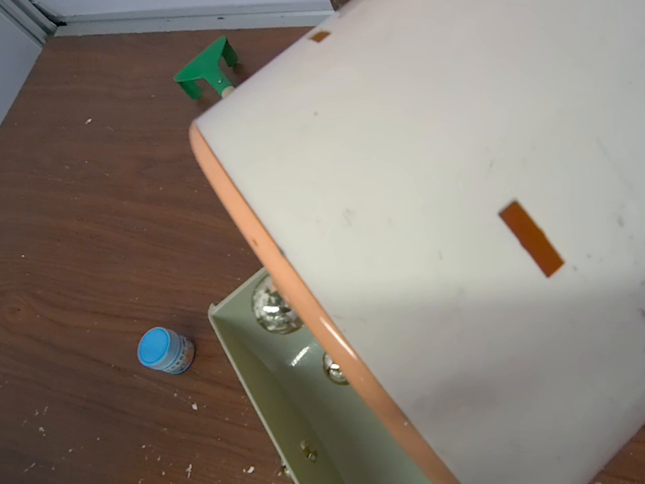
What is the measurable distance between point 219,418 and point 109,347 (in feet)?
0.52

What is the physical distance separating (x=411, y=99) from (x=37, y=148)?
696mm

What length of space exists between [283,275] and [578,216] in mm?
90

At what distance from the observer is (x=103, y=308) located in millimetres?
531

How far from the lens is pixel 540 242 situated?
0.417 ft

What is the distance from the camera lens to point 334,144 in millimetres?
151

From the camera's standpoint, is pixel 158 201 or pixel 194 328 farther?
pixel 158 201

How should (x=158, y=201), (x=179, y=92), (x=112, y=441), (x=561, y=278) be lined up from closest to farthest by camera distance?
(x=561, y=278) → (x=112, y=441) → (x=158, y=201) → (x=179, y=92)

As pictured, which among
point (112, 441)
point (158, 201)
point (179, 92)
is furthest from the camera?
point (179, 92)

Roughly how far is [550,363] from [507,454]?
2.9 centimetres

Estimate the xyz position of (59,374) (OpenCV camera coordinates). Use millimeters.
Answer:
(-264, 130, 513)

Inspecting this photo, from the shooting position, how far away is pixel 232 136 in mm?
173

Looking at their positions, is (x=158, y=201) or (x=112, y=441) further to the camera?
(x=158, y=201)

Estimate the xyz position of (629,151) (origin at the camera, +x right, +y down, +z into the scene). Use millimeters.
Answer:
(93, -26, 130)

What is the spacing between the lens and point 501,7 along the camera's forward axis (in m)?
0.15

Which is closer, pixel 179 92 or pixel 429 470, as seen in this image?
pixel 429 470

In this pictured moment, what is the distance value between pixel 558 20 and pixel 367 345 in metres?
0.12

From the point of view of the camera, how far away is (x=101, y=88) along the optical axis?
0.72 m

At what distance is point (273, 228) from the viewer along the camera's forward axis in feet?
0.48

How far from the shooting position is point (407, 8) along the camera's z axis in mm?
170

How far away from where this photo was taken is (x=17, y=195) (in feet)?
2.23

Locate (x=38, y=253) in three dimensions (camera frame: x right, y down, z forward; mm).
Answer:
(-331, 18, 611)

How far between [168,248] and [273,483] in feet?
0.88
